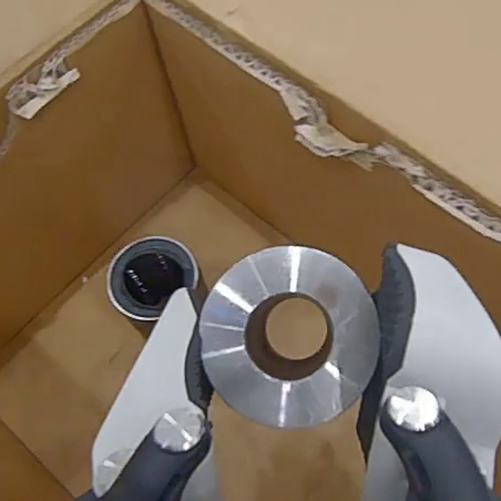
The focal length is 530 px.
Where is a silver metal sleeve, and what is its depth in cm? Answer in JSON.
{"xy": [238, 380], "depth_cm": 10.4}
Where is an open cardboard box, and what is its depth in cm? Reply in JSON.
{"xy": [282, 176], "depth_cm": 30.9}
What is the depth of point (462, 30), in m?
0.231
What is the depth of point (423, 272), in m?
0.101
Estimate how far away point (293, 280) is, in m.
0.108
